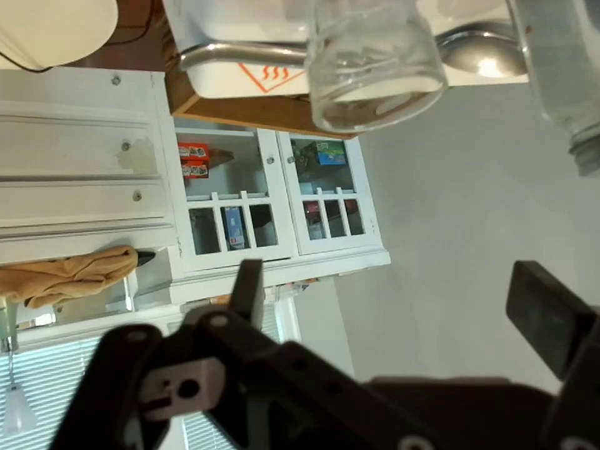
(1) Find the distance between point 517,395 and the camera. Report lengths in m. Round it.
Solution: It's roughly 0.09 m from the lens.
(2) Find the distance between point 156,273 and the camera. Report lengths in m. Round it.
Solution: Roughly 1.68 m.
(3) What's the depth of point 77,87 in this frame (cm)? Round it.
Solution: The depth is 153 cm.
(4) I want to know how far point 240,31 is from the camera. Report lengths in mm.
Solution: 215 mm from the camera.
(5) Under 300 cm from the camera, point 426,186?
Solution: Yep.
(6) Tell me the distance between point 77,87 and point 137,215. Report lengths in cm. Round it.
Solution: Around 47 cm, point to point.
